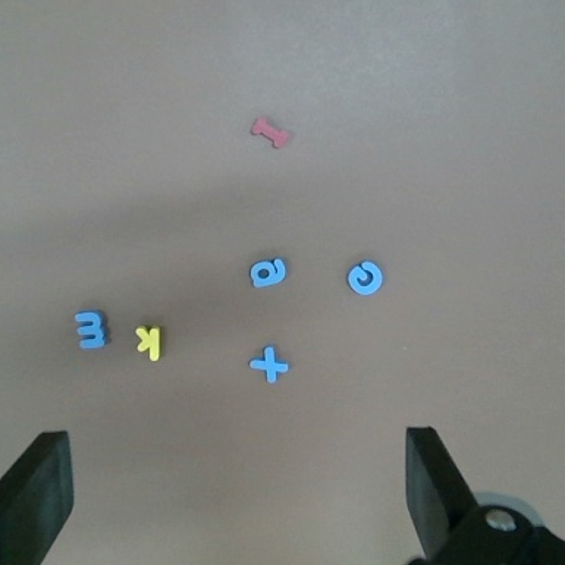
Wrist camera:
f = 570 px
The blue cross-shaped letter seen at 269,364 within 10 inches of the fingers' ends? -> no
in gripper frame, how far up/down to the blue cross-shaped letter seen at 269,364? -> 4.8 inches down
